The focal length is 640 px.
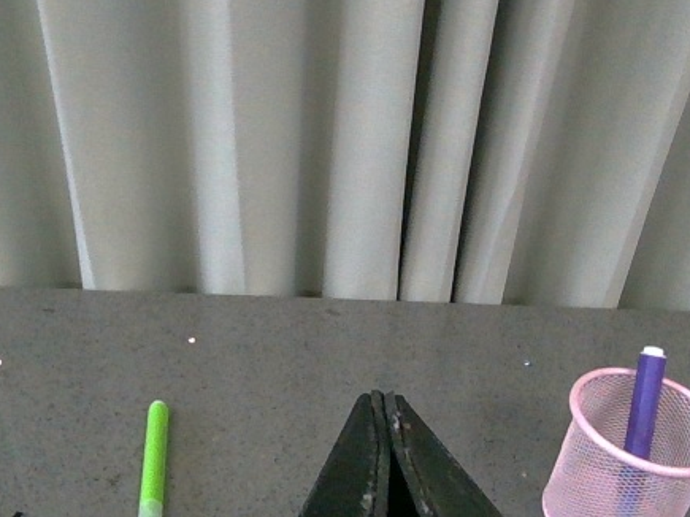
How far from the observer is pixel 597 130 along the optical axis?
2.030 feet

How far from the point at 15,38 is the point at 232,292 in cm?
31.1

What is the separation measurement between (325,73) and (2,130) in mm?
308

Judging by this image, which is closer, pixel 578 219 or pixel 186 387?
pixel 186 387

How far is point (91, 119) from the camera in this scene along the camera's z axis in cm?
55.7

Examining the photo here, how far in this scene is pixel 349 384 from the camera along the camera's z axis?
54.2 centimetres

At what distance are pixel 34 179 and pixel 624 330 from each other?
0.617m

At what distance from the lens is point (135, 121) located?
1.915 ft

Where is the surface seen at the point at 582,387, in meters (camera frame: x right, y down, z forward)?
(0.151, 0.082, 0.406)

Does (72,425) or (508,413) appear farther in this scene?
(508,413)

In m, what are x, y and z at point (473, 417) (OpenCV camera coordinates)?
(0.105, 0.131, 0.518)

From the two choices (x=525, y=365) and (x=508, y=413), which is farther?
(x=525, y=365)

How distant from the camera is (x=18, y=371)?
1.714ft

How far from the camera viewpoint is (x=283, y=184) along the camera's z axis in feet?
2.024

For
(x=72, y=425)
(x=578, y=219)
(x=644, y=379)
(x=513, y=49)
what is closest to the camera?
(x=644, y=379)

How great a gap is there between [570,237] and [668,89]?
0.172 m

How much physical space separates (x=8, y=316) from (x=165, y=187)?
0.197 metres

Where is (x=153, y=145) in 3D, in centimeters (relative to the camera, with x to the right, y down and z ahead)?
(-18.5, -10.9, 60.5)

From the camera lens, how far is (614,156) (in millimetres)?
615

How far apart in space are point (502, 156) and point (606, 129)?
0.350 feet

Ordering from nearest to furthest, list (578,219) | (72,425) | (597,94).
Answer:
(72,425) < (597,94) < (578,219)

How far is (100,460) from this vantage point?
17.37 inches

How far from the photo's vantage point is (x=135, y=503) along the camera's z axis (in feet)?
1.350
